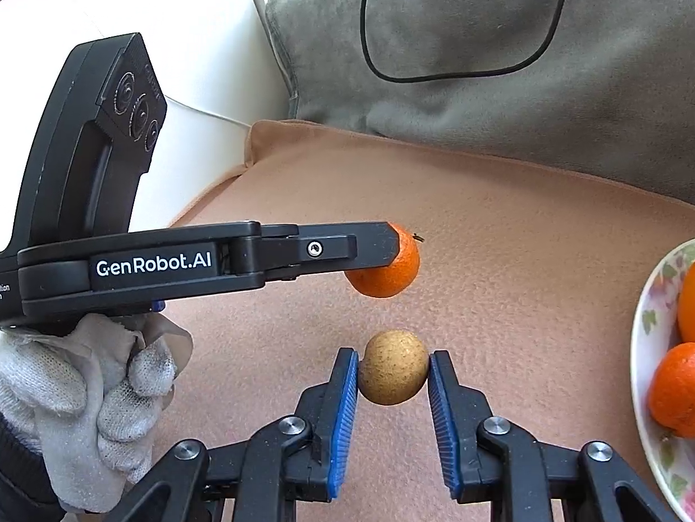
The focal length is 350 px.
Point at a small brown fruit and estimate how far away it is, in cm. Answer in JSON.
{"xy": [394, 364], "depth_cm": 10.9}
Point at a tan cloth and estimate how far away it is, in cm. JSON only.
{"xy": [538, 261], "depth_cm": 20.1}
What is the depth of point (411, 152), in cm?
31.5
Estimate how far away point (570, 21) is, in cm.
15.0
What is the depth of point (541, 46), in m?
0.16
